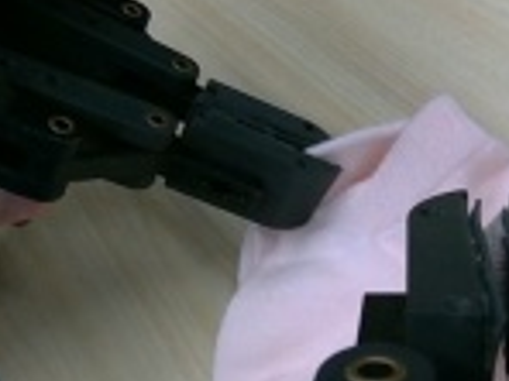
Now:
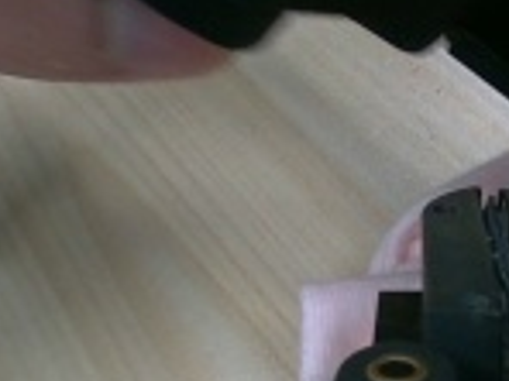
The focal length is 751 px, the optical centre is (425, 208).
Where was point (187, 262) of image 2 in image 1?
[218, 267]
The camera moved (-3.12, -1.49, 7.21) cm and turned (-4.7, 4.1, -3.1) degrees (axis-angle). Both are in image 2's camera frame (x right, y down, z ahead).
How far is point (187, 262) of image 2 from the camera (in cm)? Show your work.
Match in image 1: (218, 267)
Lens distortion: small
Corrected for the turn = (218, 267) rotated by (4.7, -4.1, 3.1) degrees = (158, 193)
Disparity in y = 193 − 262 = -69 px
Pixels from centre = 193 − 208 = -15 px
Depth = (focal length × move down − pixels from centre × move ahead) ÷ disparity = (751 × (-1.49) − (-15) × 7.21) ÷ (-69) = (-1118.99 − (-108.15)) ÷ (-69) = -1010.84 ÷ (-69) = 14.6 cm
